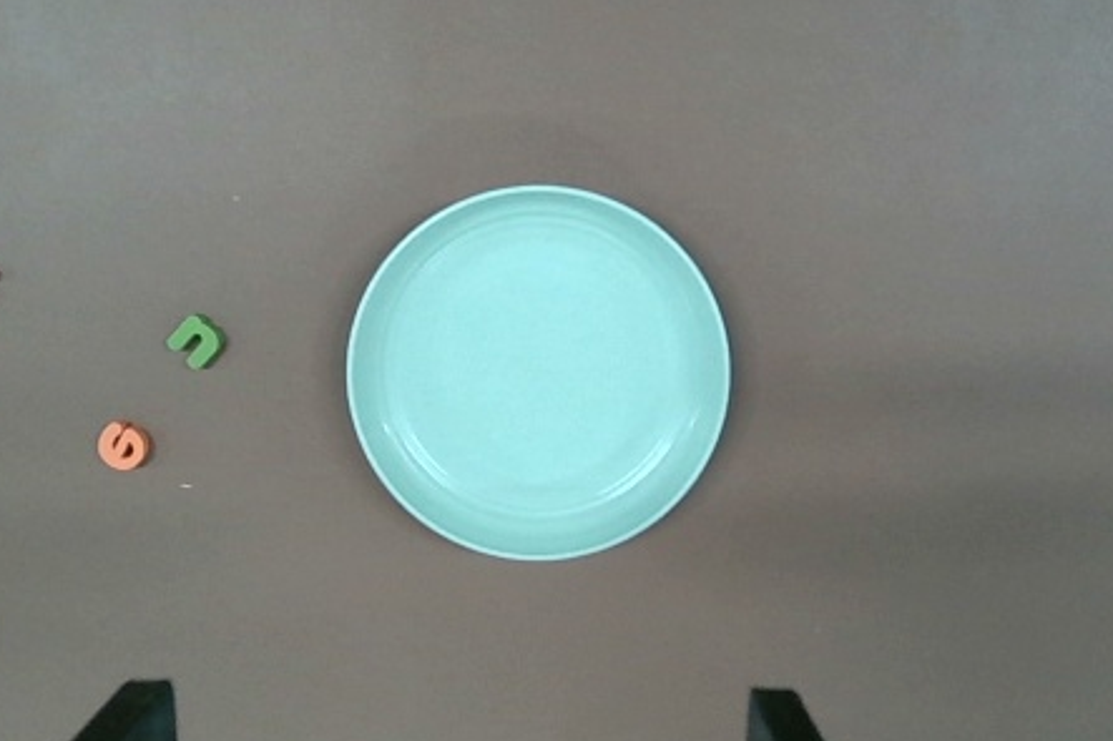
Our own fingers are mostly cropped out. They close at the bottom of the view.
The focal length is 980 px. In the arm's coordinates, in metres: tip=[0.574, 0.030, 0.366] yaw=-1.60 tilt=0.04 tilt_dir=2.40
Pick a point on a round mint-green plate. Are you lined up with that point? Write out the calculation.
Round mint-green plate: at (536, 340)
Where the gripper would land: (525, 367)
Error right in the picture ≈ 0.007 m
Error up in the picture ≈ 0.014 m
Picture right, in the arm's axes = (cos(yaw), sin(yaw)) = (cos(-1.60), sin(-1.60)) = (-0.029, -1.000)
Picture up, in the arm's axes = (-sin(yaw), cos(yaw)) = (1.000, -0.029)
Move = error right * picture right + error up * picture up = 0.007 * (-0.029, -1.000) + 0.014 * (1.000, -0.029) = (0.014, -0.007) m
Goal = tip + move = (0.574, 0.030) + (0.014, -0.007) = (0.588, 0.023) m
Distance to move = sqrt(0.014^2 + (-0.007)^2) = 0.016 m
Lined up (within 0.02 m)? 0.016 < 0.02, so yes
